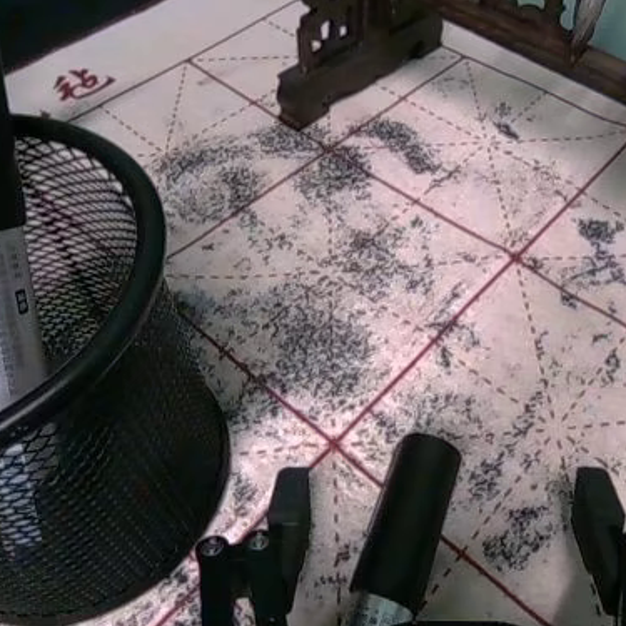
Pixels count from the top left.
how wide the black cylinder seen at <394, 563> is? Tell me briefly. 1.9cm or so.
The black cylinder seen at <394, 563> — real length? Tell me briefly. 4.5cm or so.
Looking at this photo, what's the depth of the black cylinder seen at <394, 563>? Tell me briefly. 16.5cm, roughly.
